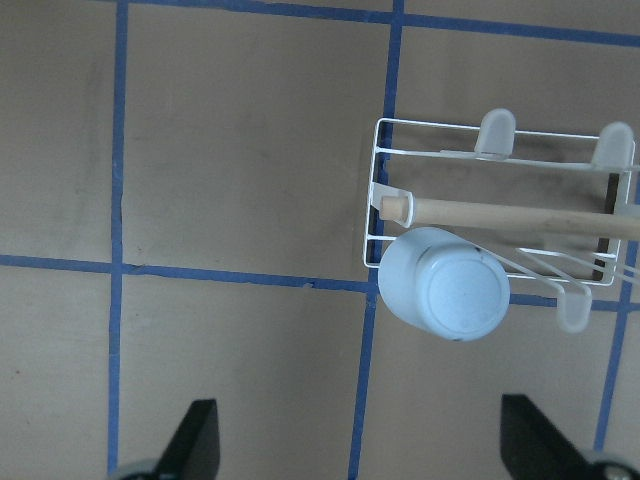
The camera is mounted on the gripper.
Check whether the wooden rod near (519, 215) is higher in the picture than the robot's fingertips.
Yes.
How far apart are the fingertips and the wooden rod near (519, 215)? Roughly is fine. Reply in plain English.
6 inches in a straight line.
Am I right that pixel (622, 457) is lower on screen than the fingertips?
Yes.
